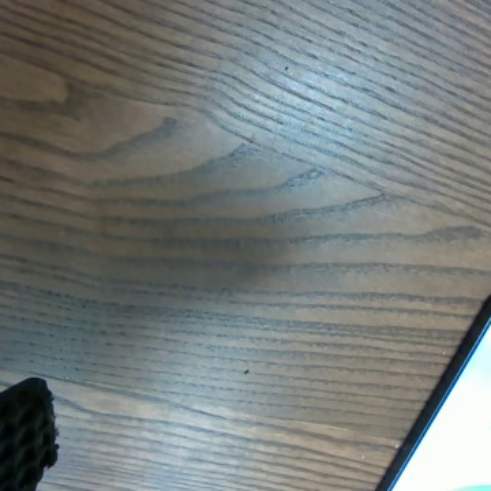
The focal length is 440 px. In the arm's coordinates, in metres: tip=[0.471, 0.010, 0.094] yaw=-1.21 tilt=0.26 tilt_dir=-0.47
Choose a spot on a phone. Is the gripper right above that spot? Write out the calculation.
Phone: pixel (452, 457)
Going straight down, the gripper lands at: (221, 259)
Error right in the image ≈ 0.123 m
Error up in the image ≈ -0.119 m
Image right, in the arm's axes = (cos(yaw), sin(yaw)) = (cos(-1.21), sin(-1.21)) = (0.353, -0.936)
Image up, in the arm's axes = (-sin(yaw), cos(yaw)) = (0.936, 0.353)
Move = error right × image right + error up × image up = 0.123 × (0.353, -0.936) + (-0.119) × (0.936, 0.353) = (-0.068, -0.157) m
New position = tip + move = (0.471, 0.010) + (-0.068, -0.157) = (0.403, -0.147) m
Distance to move = √((-0.068)² + (-0.157)²) = 0.171 m
Lined up (within 0.02 m)? 0.171 ≥ 0.02, so no
